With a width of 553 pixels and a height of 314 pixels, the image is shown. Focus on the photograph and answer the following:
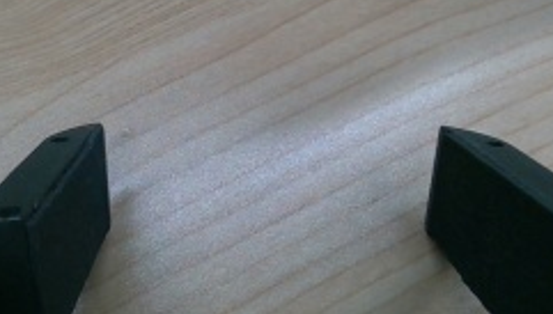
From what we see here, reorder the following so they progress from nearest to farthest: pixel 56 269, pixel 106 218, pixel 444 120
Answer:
pixel 56 269, pixel 106 218, pixel 444 120

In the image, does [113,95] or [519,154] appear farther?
[113,95]

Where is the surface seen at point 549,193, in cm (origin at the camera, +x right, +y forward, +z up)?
(3.7, 7.3, -0.5)

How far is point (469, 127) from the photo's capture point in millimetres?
122

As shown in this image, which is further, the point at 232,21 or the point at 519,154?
the point at 232,21

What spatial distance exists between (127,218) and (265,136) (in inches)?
1.42

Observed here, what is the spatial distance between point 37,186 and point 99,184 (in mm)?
18

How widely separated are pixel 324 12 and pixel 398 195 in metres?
0.054

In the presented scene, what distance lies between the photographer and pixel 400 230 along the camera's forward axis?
0.358 feet

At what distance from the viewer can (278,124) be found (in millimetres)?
117

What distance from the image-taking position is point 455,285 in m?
0.105

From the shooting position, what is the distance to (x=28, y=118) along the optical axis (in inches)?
4.38

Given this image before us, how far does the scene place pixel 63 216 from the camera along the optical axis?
6.9 cm

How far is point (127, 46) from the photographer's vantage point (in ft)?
0.405

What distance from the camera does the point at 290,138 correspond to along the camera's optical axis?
116 millimetres

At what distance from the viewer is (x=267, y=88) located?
122mm

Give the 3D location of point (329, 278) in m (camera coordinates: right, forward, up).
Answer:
(0.010, 0.103, -0.024)

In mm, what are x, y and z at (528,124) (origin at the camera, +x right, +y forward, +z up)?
(59, 124, 8)

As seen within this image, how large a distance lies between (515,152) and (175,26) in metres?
0.085

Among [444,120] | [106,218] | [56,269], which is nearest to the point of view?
[56,269]

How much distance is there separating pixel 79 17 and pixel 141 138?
0.042 metres

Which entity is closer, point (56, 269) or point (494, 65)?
point (56, 269)

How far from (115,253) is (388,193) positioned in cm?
6.0
